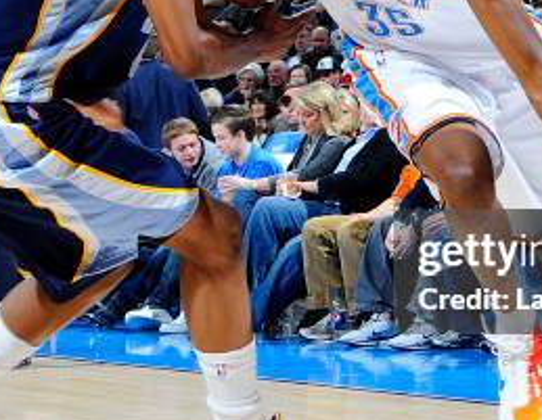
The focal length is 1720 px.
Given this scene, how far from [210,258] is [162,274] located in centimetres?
524

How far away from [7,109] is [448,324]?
4.15 m

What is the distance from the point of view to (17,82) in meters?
3.65

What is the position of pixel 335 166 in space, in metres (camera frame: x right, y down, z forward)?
(0.31, -0.21, 8.20)

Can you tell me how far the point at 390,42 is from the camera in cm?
448

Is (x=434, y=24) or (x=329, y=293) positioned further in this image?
(x=329, y=293)

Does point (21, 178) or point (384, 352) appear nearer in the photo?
point (21, 178)

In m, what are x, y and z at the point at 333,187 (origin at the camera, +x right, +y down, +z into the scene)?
(0.29, -0.11, 7.86)

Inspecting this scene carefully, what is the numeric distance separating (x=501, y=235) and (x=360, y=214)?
340cm

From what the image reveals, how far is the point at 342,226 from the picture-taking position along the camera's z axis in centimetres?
769

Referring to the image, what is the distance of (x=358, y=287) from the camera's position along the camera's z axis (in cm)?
765

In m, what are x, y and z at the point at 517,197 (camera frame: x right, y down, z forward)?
(0.68, -0.03, 4.75)

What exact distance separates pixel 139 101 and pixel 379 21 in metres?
3.96

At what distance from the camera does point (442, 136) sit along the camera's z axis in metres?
4.18

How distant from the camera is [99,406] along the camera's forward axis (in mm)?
5684

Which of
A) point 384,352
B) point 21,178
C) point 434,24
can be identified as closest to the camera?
point 21,178

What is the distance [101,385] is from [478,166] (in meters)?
2.57

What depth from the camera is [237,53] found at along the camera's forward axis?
11.8ft

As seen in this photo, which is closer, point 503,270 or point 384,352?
point 503,270

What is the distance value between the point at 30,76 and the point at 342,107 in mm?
4826

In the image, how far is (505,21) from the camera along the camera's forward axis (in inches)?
147

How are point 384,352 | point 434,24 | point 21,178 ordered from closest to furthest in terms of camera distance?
point 21,178
point 434,24
point 384,352

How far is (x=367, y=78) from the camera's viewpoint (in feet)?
15.2
